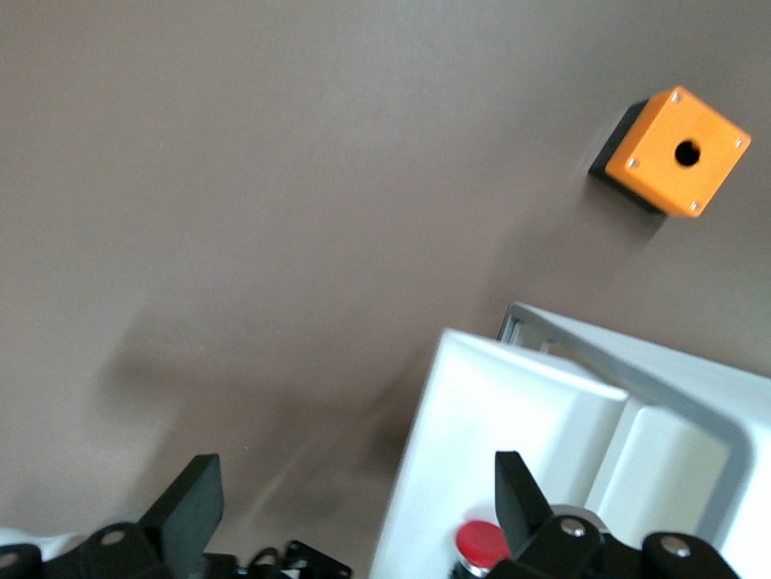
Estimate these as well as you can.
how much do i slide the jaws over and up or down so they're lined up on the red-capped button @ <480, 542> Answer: Approximately 7.4 cm to the right and 12.6 cm down.
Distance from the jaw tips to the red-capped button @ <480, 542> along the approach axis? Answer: That'd be 13.4 cm.
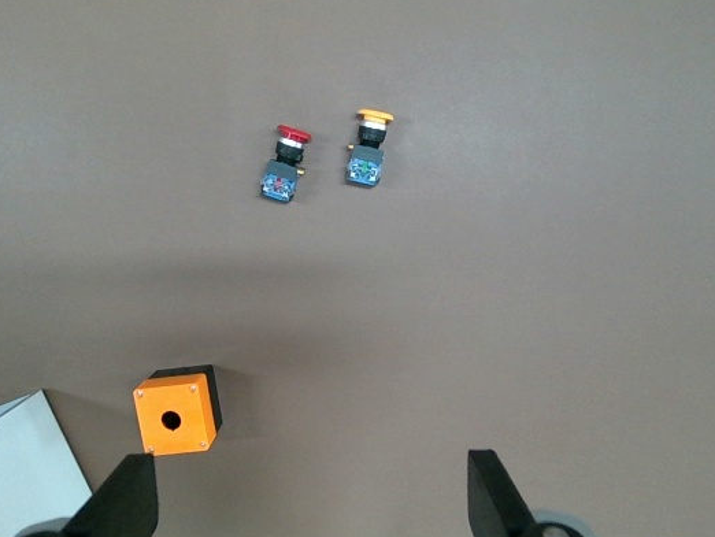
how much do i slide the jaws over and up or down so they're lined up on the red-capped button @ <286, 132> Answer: Approximately 4.8 cm to the left and 15.5 cm up.
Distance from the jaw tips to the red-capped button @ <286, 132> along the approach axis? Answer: That'd be 41.3 cm.
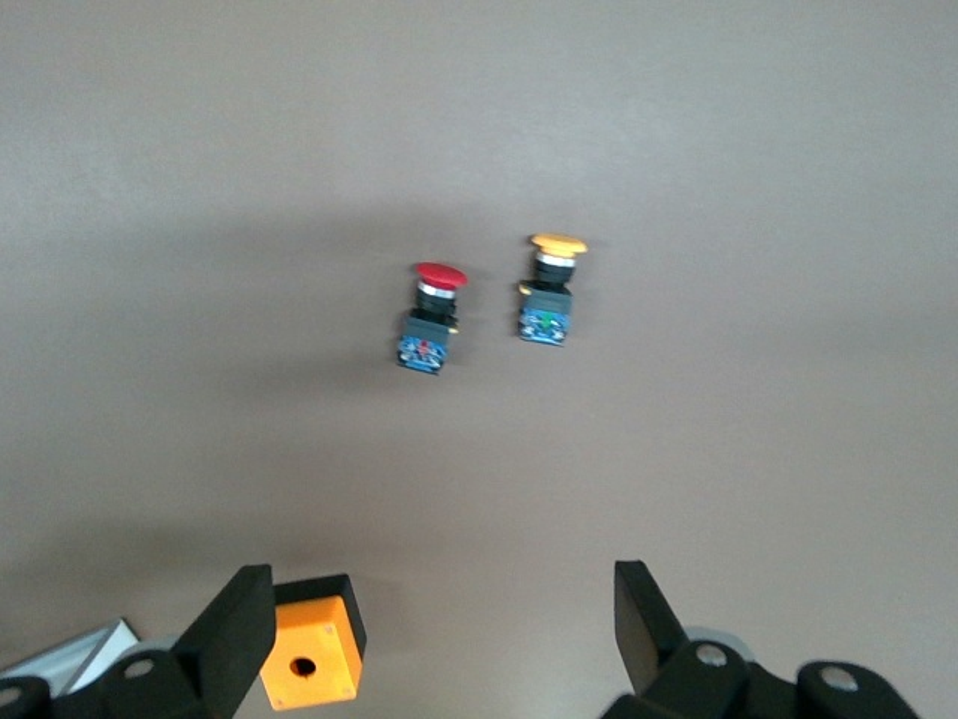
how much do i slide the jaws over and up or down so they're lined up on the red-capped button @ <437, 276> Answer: Approximately 1.9 cm to the left and 9.1 cm up.
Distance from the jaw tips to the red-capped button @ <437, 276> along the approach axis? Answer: That'd be 26.1 cm.
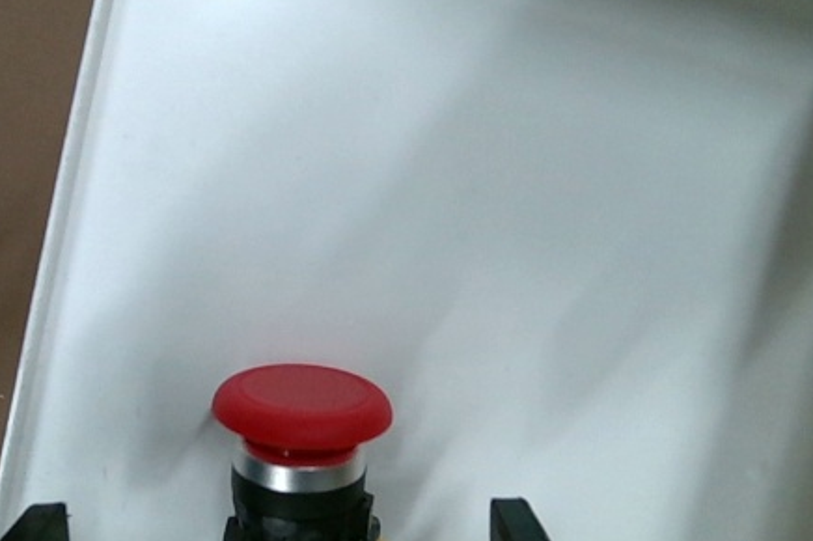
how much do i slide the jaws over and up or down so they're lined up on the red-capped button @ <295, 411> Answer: Approximately 0.4 cm to the right and 2.7 cm up.
